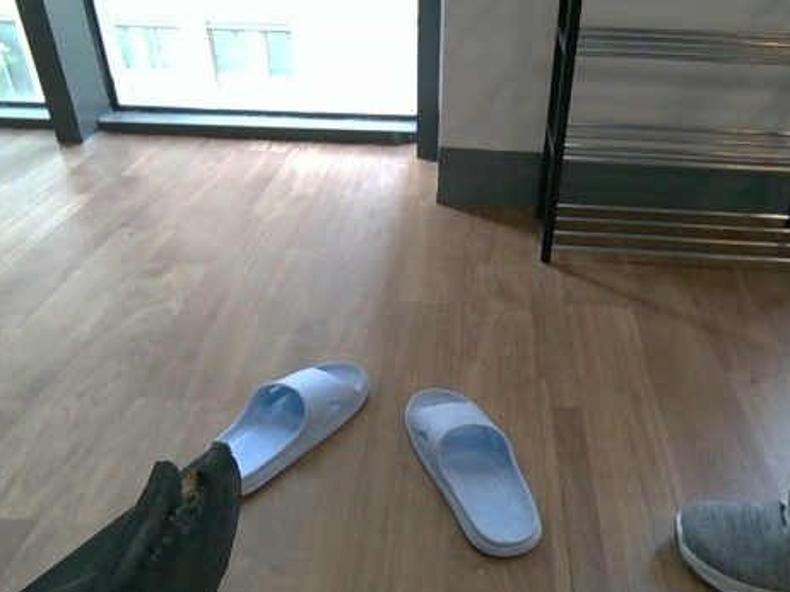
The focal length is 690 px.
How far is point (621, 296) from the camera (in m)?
1.080
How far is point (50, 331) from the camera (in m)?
0.977
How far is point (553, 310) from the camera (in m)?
1.041
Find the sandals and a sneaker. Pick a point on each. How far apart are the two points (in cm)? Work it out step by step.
Sandals: pixel (471, 471), depth ≈ 73.5 cm
Sneaker: pixel (744, 548), depth ≈ 64.4 cm
Gap in the image plane ≈ 26.3 cm
Depth gap = 73.5 - 64.4 = 9.1 cm
Total distance = sqrt(gap in the image plane^2 + depth gap^2) = sqrt(26.3^2 + 9.1^2) = 27.8 cm
